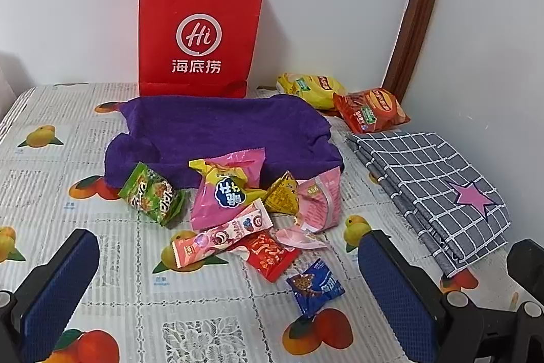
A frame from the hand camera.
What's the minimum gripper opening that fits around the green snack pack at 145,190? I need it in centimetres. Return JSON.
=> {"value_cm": 5.0}
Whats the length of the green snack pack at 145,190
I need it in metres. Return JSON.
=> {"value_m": 0.077}
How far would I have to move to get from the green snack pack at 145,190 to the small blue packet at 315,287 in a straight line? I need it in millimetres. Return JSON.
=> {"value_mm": 233}
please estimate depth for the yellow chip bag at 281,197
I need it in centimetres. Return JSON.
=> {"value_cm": 40.7}
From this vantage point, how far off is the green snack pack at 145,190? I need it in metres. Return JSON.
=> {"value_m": 0.376}
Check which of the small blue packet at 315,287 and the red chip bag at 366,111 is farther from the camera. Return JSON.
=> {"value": "red chip bag"}
